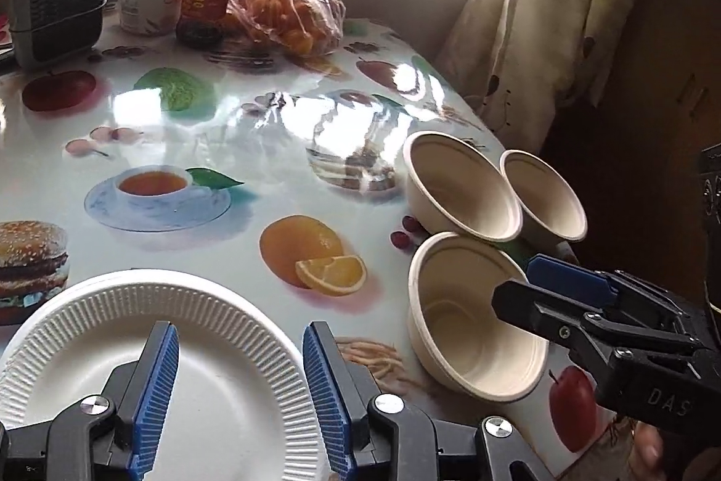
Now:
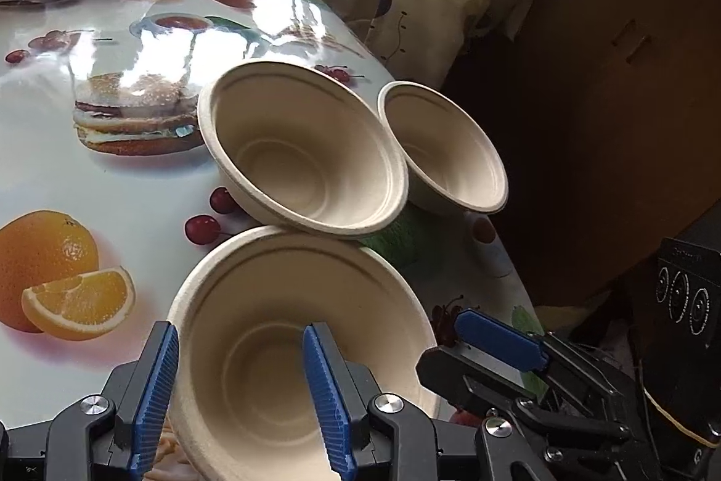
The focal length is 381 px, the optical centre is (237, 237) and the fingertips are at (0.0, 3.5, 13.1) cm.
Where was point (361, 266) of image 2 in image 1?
[499, 262]
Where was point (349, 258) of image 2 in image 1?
[494, 258]
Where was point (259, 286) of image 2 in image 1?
[442, 273]
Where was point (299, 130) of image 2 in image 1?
[452, 182]
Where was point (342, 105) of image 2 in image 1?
[478, 165]
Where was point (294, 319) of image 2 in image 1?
[459, 299]
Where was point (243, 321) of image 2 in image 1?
[432, 295]
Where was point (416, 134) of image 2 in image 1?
[522, 189]
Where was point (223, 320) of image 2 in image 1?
[424, 289]
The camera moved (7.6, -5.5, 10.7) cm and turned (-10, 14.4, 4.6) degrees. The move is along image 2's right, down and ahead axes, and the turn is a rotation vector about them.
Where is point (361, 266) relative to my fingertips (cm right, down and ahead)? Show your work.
Same point in image 1: (499, 262)
Lens distortion: significant, but it mostly cancels in the depth
Without the rotation = (499, 262) rotated by (10, -14.4, -4.6) degrees = (376, 181)
Parallax in y = 181 - 266 = -85 px
Pixels from centre = 181 - 237 = -56 px
Depth = (focal length * move down - pixels from centre * move ahead) / parallax = (381 * (-5.5) - (-56) * 10.7) / (-85) = (-2095.5 - (-599.2)) / (-85) = -1496.3 / (-85) = 17.6 cm
Right of the camera ~ 6.0 cm
Down from the camera ~ 1.4 cm
From the fingertips = (right, down, depth) - fingertips = (6.0, 1.4, 17.6) - (0.0, 3.5, 13.1) = (6.0, -2.1, 4.5) cm
Between the fingers? no
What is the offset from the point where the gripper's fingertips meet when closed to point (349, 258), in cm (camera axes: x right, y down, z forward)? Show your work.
Same point in image 1: (494, 258)
Lens distortion: significant, but it mostly cancels in the depth
Without the rotation = (494, 258) rotated by (10, -14.4, -4.6) degrees = (372, 178)
Parallax in y = 178 - 258 = -80 px
Pixels from centre = 178 - 237 = -59 px
Depth = (focal length * move down - pixels from centre * move ahead) / parallax = (381 * (-5.5) - (-59) * 10.7) / (-80) = (-2095.5 - (-631.3)) / (-80) = -1464.2 / (-80) = 18.3 cm
Right of the camera ~ 5.6 cm
Down from the camera ~ 1.1 cm
From the fingertips = (right, down, depth) - fingertips = (5.6, 1.1, 18.3) - (0.0, 3.5, 13.1) = (5.6, -2.4, 5.2) cm
Between the fingers? no
